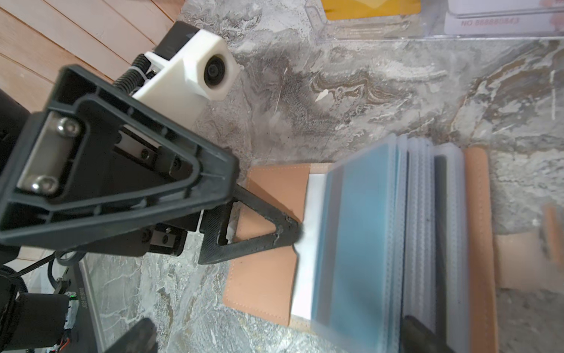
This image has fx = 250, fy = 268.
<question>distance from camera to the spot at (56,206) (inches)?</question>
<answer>3.2 inches.</answer>
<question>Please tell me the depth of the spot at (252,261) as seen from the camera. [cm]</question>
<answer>18.2 centimetres.</answer>
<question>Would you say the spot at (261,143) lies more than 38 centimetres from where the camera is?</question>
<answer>No.</answer>
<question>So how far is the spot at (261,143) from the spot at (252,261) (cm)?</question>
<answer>10.6 centimetres.</answer>
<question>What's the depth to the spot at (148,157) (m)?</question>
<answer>0.157 metres.</answer>
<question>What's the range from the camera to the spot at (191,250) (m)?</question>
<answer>0.248 metres.</answer>
